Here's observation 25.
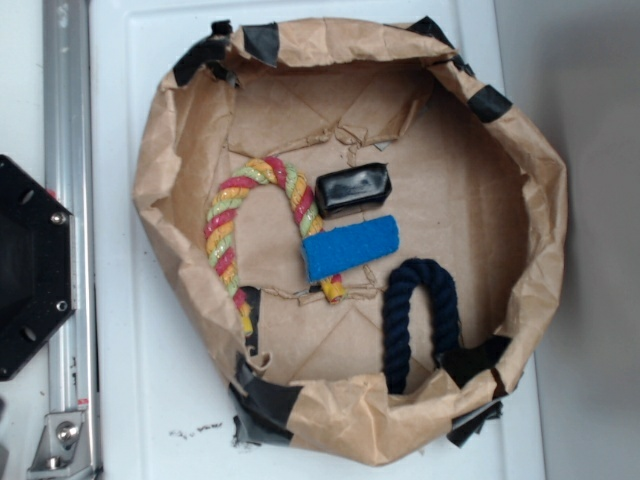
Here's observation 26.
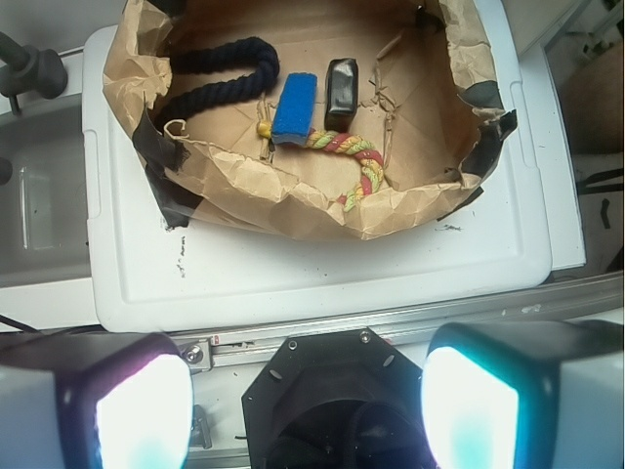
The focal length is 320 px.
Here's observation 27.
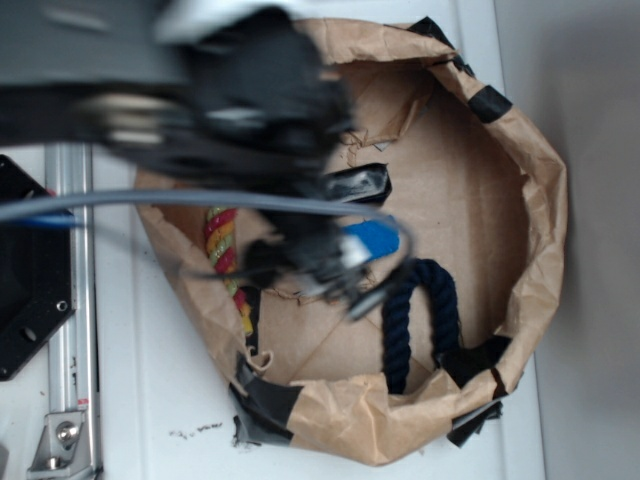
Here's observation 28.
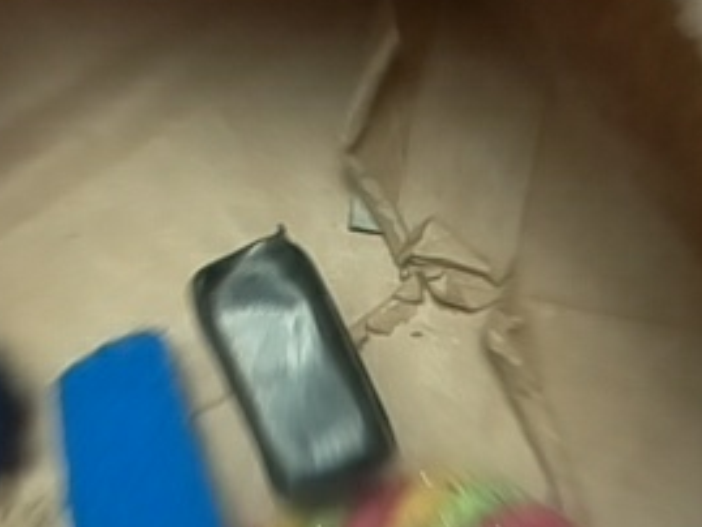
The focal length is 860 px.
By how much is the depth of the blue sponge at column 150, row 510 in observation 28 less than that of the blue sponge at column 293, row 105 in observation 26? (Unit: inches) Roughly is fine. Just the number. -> 4
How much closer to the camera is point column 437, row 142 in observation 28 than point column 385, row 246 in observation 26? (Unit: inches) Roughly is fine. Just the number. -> 3
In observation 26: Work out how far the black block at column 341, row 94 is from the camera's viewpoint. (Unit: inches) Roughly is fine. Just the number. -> 10
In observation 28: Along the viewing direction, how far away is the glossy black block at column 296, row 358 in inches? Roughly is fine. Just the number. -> 6
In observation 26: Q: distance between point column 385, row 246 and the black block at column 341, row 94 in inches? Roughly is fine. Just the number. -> 5
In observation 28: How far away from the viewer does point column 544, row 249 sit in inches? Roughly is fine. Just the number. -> 8
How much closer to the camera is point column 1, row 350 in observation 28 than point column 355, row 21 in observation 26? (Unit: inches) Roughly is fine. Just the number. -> 4
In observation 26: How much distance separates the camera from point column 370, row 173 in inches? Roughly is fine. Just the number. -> 11
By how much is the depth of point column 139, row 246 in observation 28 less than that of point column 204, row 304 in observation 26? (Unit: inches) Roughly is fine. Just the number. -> 3
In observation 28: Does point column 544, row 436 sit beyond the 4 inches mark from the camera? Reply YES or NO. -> YES
